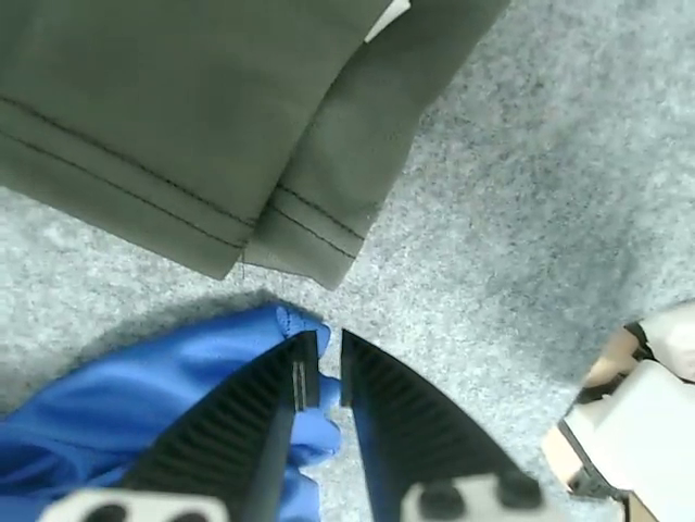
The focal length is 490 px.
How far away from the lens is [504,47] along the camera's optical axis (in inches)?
5.53

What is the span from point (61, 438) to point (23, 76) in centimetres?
10.1

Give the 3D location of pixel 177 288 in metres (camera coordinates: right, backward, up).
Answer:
(-0.052, -0.152, -0.008)

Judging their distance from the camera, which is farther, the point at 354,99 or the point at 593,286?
the point at 593,286

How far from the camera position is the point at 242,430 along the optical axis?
0.09 meters

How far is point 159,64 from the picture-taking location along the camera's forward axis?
119 mm

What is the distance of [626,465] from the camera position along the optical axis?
193mm

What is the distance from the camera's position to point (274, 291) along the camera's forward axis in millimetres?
161

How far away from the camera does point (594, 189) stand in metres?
0.17

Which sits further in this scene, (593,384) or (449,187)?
(593,384)

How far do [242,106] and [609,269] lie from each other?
148mm

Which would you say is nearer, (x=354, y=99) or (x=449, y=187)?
(x=354, y=99)

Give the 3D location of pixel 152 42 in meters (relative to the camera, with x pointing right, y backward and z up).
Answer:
(-0.046, -0.117, 0.052)

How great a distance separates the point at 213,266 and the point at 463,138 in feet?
0.28

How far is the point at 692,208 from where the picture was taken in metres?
0.18

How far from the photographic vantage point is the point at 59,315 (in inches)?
5.79

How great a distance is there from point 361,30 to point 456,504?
10.8cm

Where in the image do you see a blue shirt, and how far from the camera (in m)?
[131,404], 0.152 m
